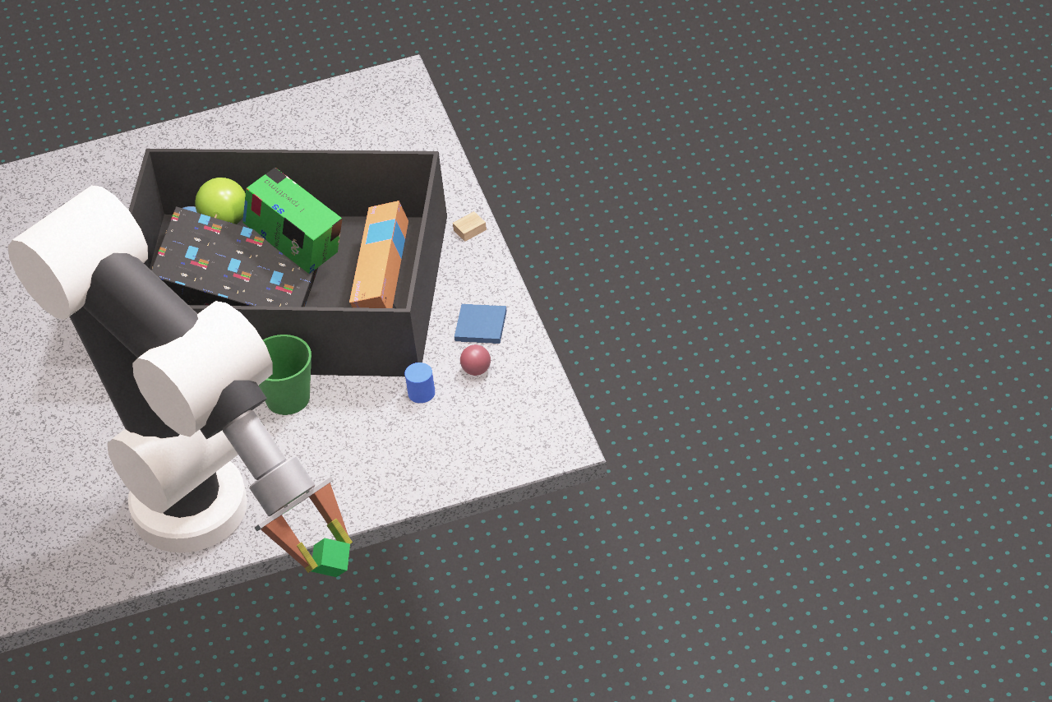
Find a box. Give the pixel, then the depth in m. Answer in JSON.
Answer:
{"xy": [292, 220], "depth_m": 3.573}

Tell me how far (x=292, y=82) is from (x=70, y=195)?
4.284 feet

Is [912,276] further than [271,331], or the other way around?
[912,276]

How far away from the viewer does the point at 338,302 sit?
3.66m

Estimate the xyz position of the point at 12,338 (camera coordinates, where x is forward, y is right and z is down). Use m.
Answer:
(3.670, -0.682, -0.017)

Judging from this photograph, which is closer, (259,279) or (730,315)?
(259,279)

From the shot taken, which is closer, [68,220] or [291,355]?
[68,220]

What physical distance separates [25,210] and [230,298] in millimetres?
426

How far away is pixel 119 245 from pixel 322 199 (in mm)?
614

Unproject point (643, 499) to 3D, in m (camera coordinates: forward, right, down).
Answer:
(4.350, 0.186, 0.234)

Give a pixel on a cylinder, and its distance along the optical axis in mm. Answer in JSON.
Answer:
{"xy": [420, 382], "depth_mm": 3503}

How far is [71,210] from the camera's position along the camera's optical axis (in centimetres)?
318.3

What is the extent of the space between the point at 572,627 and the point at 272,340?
881 mm

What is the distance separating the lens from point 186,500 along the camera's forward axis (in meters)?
3.36

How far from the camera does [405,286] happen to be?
367.5 centimetres

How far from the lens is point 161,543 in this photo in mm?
3379

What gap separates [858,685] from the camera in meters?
4.07

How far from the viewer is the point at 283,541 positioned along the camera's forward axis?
3.17 metres

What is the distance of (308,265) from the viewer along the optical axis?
360.2cm
